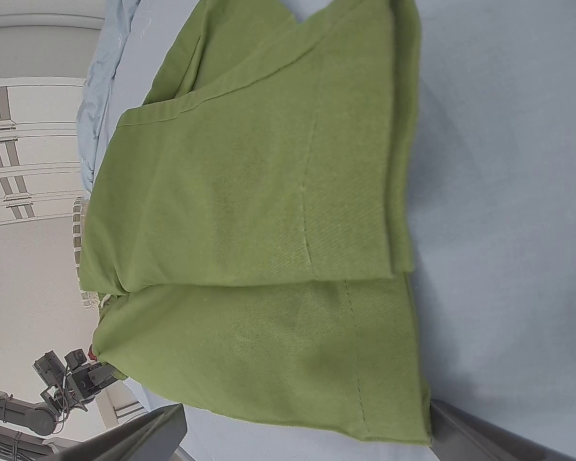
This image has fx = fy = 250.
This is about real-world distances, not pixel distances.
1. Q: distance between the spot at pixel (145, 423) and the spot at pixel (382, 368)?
3.2 in
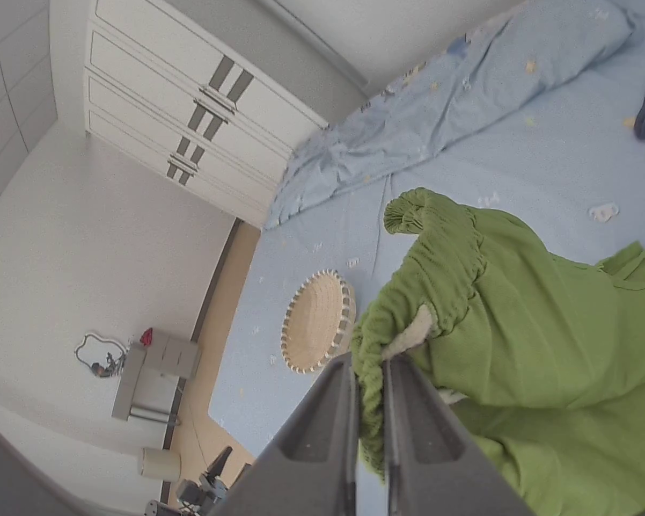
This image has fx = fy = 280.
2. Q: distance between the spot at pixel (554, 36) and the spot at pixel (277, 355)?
46.8 in
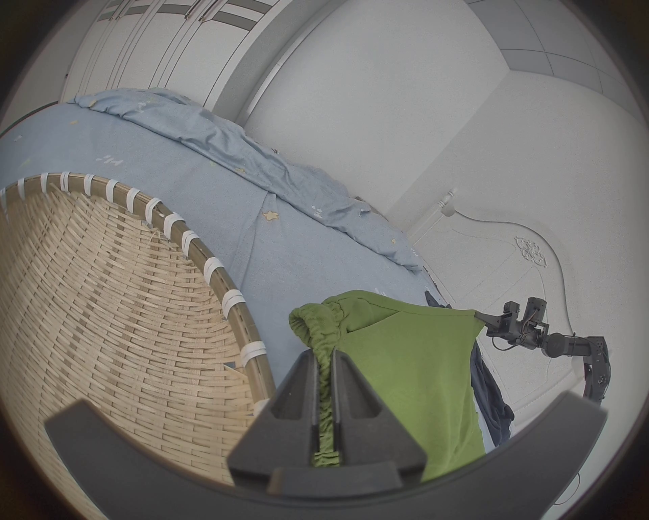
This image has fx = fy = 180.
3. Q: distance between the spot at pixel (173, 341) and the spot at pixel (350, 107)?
63.9 in
